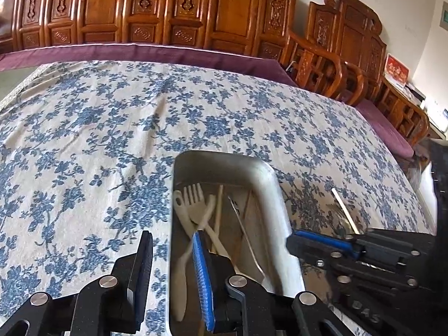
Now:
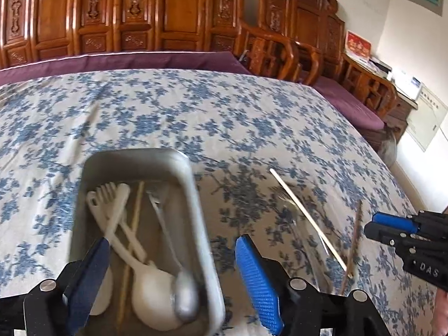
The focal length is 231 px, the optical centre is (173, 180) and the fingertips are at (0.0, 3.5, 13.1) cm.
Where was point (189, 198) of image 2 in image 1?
[270, 208]
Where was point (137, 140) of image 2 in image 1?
[210, 142]
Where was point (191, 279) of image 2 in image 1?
[272, 287]
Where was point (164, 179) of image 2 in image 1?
[242, 185]
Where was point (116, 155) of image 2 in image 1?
[203, 156]
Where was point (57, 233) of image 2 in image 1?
[133, 229]
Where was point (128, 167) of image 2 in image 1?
[210, 169]
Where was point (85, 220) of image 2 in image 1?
[172, 219]
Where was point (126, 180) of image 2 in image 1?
[207, 181]
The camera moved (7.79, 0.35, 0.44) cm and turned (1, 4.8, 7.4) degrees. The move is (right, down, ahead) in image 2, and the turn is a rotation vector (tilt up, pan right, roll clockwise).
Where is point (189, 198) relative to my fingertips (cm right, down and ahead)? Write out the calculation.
Match in image 1: (270, 208)
Lens distortion: too large to triangulate
Depth by eye ≈ 27.9 cm
Right of the camera = (x - centre x) · depth / focal length = (189 - 173) · 27.9 / 231 = 1.9 cm
Down from the camera = (y - centre y) · depth / focal length = (198 - 180) · 27.9 / 231 = 2.2 cm
Offset = (right, down, depth) - fingertips = (1.9, 2.2, 27.9) - (0.0, 3.5, 13.1) = (1.9, -1.3, 14.8) cm
Would the fingertips close on that exact spot? no
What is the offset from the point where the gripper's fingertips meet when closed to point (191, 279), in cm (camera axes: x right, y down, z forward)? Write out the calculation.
Match in image 1: (272, 287)
Lens distortion: too large to triangulate
Depth by eye ≈ 20.0 cm
Right of the camera ≈ 1.6 cm
Down from the camera ≈ 9.2 cm
Offset = (right, down, depth) - fingertips = (1.6, 9.2, 20.0) - (0.0, 3.5, 13.1) = (1.6, 5.7, 6.9) cm
Would the fingertips close on that exact spot? no
